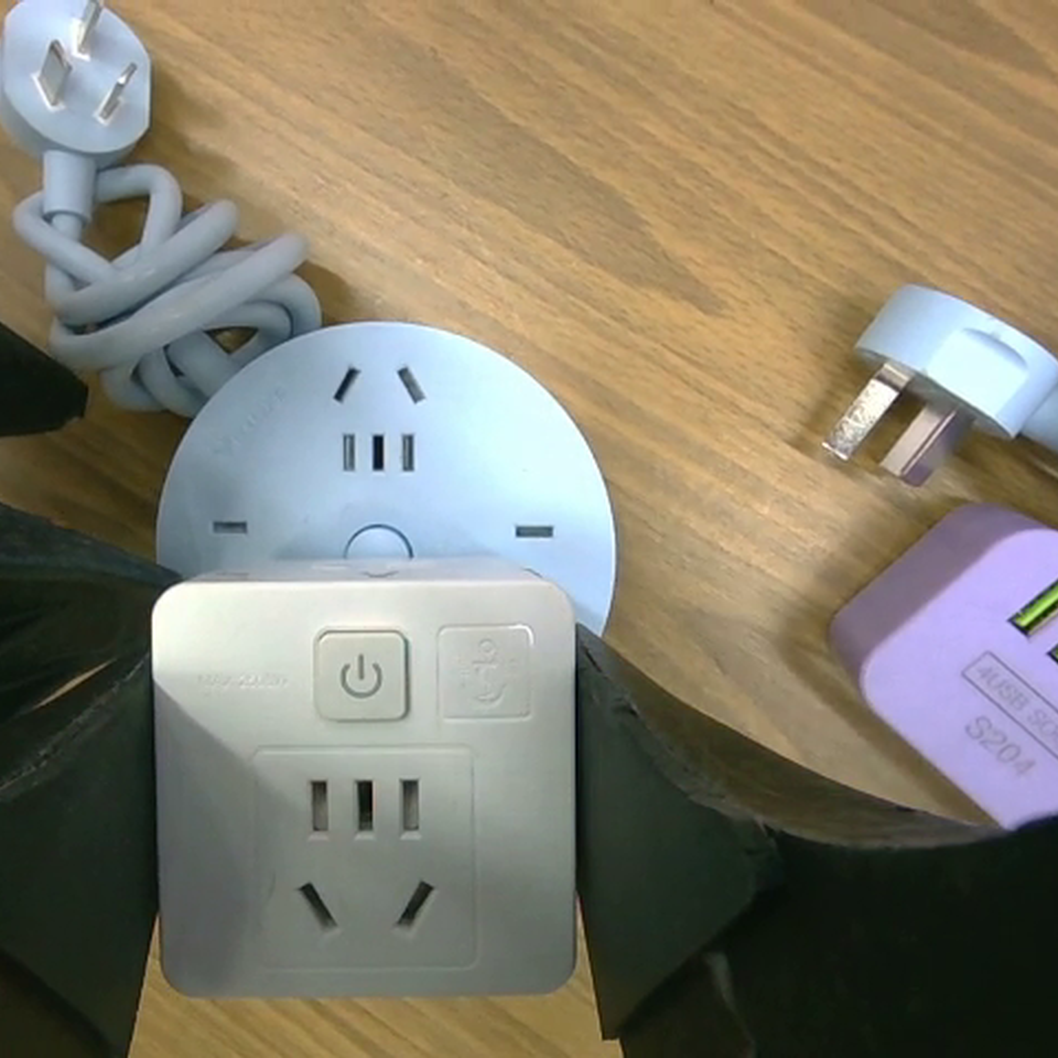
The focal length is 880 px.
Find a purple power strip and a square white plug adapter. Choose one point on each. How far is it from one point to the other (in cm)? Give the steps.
Purple power strip: pixel (975, 640), depth ≈ 16.8 cm
Square white plug adapter: pixel (366, 717), depth ≈ 11.6 cm
Offset across the image ≈ 11.6 cm
Depth offset = 16.8 − 11.6 = 5.2 cm
Total distance = √(offset across the image² + depth offset²) = √(11.6² + 5.2²) = 12.7 cm
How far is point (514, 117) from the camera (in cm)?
20.6
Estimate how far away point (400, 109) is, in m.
0.210
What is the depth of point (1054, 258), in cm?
19.2
